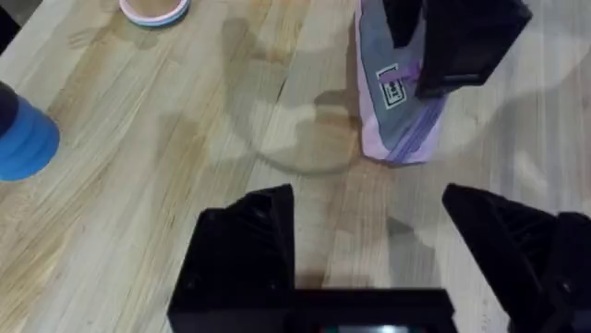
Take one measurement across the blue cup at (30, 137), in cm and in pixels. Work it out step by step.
Actual size ≈ 6.9 cm
Endpoints: (14, 180), (40, 111)
Apparent size = √((40 - 14)² + (180 - 111)²) = 74 px
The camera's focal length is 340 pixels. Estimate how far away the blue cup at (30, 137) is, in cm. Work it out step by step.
Distance = focal length · actual size / apparent size = 340 · 6.9 / 74 = 31.7 cm
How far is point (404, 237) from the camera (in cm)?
31.0
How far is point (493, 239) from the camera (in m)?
0.163
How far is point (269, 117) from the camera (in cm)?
35.5
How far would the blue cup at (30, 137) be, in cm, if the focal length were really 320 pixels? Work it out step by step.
Distance = focal length · actual size / apparent size = 320 · 6.9 / 74 = 29.8 cm
